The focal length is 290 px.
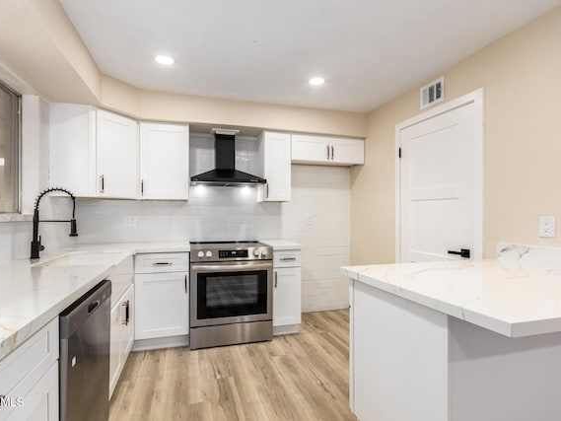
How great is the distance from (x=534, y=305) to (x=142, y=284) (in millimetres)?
2628

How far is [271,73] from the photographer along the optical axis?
252 centimetres

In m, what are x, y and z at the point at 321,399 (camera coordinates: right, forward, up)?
(0.28, 2.00, -1.28)

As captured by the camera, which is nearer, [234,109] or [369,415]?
[369,415]

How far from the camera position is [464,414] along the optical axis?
3.69 feet

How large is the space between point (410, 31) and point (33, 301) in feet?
8.12

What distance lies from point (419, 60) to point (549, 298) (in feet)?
6.26

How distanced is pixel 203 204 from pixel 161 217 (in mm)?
480

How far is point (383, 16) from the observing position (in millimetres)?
1807

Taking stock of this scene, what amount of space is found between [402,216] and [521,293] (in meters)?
1.81

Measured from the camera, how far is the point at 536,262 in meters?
1.80

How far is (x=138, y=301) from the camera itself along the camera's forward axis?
258cm

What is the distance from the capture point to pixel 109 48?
6.79 feet

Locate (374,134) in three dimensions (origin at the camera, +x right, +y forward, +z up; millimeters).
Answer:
(1077, 3452, 878)

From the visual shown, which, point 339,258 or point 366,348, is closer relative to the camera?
point 366,348

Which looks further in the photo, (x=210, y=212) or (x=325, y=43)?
(x=210, y=212)

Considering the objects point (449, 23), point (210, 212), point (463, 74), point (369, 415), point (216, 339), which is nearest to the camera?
point (369, 415)

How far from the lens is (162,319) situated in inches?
104

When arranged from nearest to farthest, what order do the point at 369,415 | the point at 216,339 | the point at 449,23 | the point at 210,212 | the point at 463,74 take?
the point at 369,415 < the point at 449,23 < the point at 463,74 < the point at 216,339 < the point at 210,212

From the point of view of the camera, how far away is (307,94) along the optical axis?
2.96 m

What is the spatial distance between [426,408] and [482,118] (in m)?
1.95

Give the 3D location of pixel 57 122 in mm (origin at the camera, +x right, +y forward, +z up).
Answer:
(-1863, 2386, 732)

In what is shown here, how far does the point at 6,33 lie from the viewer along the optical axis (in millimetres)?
1461
